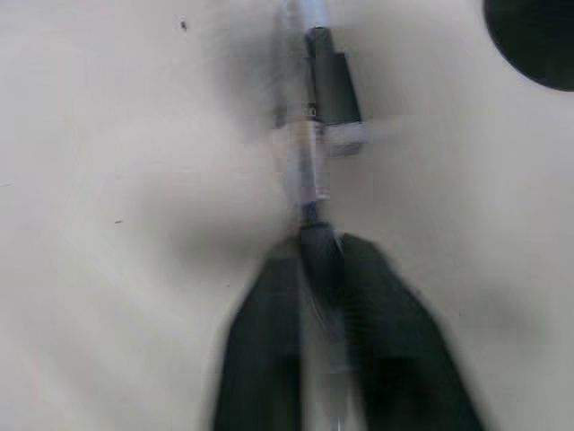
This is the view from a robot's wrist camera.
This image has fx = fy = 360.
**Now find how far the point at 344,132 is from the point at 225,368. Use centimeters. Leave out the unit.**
6.9

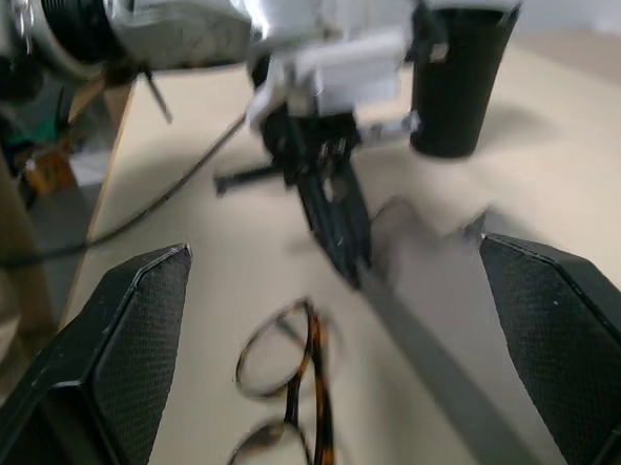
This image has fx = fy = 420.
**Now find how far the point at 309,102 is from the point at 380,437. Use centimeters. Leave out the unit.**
15.4

